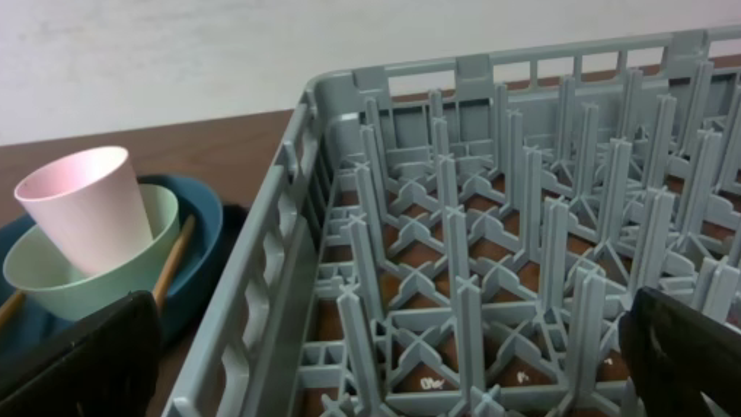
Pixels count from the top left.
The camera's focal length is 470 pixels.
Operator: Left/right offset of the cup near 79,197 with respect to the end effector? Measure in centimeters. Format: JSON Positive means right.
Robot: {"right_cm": -20.5}
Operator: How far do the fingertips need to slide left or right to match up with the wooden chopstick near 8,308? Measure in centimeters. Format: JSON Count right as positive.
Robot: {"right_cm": -24.7}
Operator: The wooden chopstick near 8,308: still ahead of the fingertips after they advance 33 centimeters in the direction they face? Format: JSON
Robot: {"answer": false}
